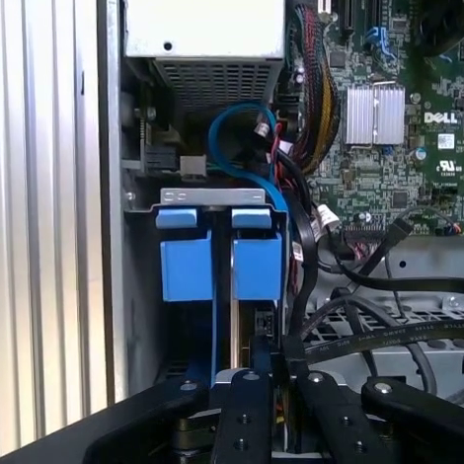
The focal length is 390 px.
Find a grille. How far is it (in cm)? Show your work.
Location: (201, 84)
Endpoints: (169, 85), (274, 85)
Size in pixels = 274 - 169 = 105 px
Physical size: about 5.0 cm
Distance from the camera = focal length * physical size / size in pixels = 390 * 5.0 / 105 = 18.6 cm
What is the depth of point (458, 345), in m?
0.24
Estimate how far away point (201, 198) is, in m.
0.16
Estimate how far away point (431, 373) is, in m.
0.22
